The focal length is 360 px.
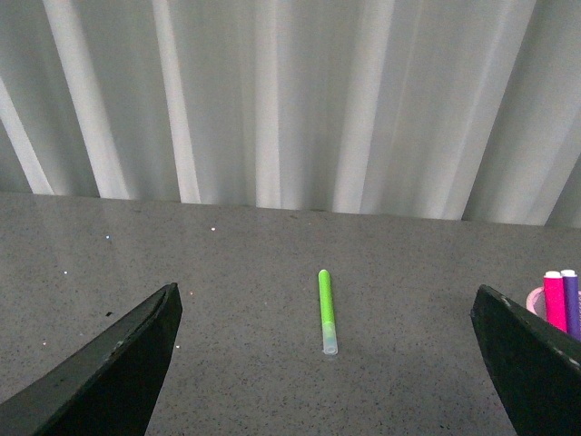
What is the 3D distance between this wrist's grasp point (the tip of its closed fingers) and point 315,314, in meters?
0.372

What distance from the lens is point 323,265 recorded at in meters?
0.546

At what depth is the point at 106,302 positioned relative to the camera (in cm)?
46.8

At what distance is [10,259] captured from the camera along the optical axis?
0.535m

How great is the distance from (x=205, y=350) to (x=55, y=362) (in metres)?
0.159

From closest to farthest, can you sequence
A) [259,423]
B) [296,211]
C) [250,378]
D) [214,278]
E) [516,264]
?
[259,423], [250,378], [214,278], [516,264], [296,211]

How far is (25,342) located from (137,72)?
434 mm

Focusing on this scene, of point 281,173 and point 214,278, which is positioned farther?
point 281,173

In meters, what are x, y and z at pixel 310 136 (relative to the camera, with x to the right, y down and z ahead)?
(0.034, -0.150, 0.629)

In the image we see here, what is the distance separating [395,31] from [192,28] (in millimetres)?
293

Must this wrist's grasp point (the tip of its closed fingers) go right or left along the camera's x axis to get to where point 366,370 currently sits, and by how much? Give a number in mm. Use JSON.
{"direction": "right", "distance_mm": 74}

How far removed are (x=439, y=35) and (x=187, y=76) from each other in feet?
1.267

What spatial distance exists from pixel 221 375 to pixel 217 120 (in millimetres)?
422

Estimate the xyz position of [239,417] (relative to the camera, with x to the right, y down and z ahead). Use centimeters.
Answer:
(-4.9, 18.5, 34.4)

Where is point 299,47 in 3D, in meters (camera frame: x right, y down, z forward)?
(0.013, -0.261, 0.537)

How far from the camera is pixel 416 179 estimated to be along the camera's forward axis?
26.45 inches

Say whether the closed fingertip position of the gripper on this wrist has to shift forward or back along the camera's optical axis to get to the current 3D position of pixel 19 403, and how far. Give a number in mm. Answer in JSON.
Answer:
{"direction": "back", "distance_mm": 43}

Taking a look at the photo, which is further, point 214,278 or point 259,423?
point 214,278

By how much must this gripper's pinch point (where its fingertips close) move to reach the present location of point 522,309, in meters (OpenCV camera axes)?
(0.048, 0.000, -0.014)

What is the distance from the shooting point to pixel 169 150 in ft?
2.170

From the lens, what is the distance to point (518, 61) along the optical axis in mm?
553

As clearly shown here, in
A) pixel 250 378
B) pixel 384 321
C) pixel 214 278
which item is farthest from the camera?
pixel 214 278

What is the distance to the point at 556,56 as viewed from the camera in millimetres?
533

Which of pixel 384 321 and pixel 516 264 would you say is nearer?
pixel 384 321

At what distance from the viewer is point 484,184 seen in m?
0.667

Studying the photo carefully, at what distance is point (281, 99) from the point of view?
22.12 inches

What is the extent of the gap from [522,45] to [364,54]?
242mm
